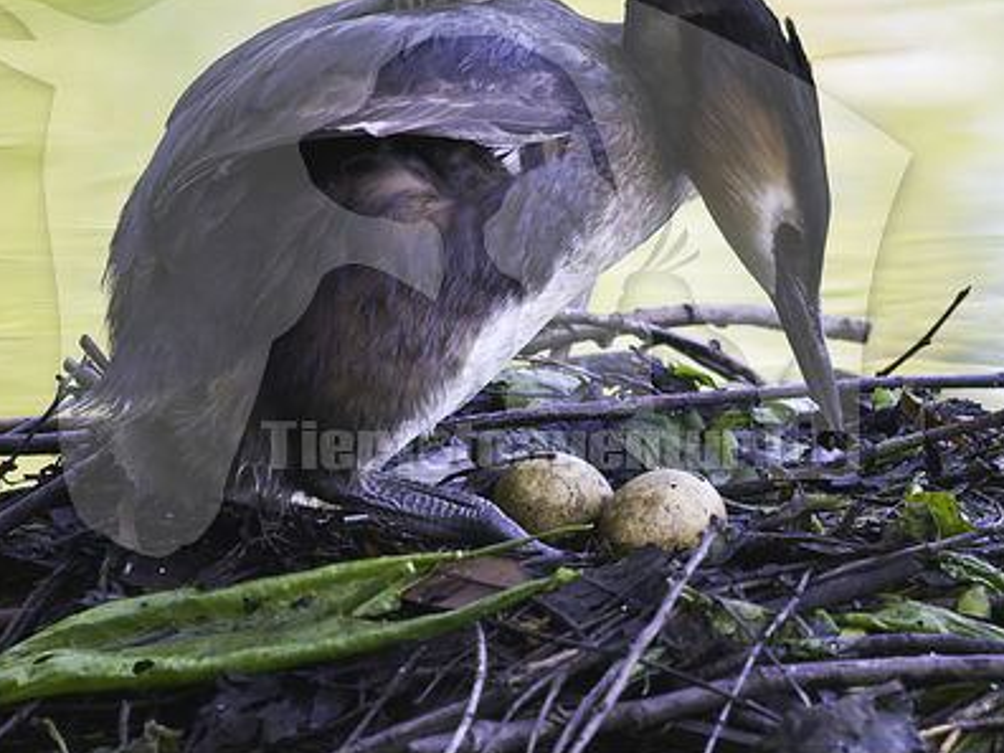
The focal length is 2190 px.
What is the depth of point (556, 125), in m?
0.932
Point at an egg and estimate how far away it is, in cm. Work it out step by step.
Pixel: (662, 510)
Edge pixels: (599, 523), (721, 500)
Size in pixels = √((721 - 599)² + (523 - 500)²) = 124 px
Physical size ≈ 5.2 cm
Depth = focal length × physical size / size in pixels = 2190 × 5.2 / 124 = 91.8 cm
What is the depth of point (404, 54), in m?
0.905
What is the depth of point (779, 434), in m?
1.094
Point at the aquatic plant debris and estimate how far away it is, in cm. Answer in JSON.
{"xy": [183, 645], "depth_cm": 83.4}
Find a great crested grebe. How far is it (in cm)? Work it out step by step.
Pixel: (424, 226)
Edge pixels: (67, 462), (789, 29)
Size in pixels = √((789 - 67)² + (462 - 29)²) = 842 px
Physical size ≈ 35.8 cm
Depth = focal length × physical size / size in pixels = 2190 × 35.8 / 842 = 93.1 cm
